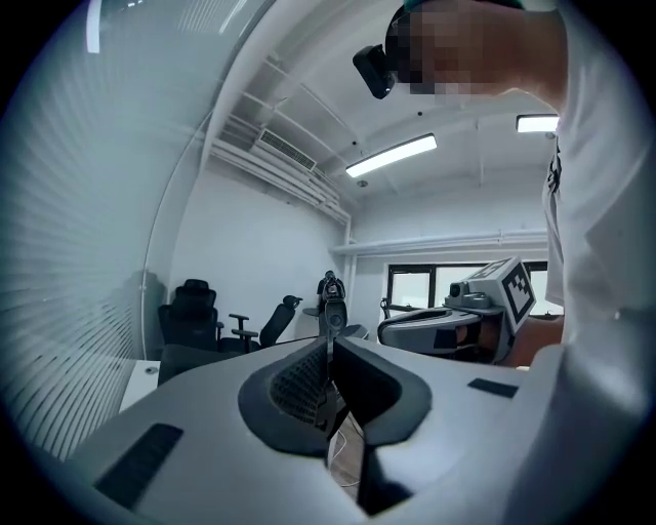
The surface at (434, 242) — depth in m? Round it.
2.5

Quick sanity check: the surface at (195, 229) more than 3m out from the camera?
No.

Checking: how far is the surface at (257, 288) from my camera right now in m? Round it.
2.4

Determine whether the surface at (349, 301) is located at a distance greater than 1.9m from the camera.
Yes.

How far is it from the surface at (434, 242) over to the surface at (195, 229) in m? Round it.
3.8

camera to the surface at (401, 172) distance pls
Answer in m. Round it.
2.6

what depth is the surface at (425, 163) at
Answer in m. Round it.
2.3

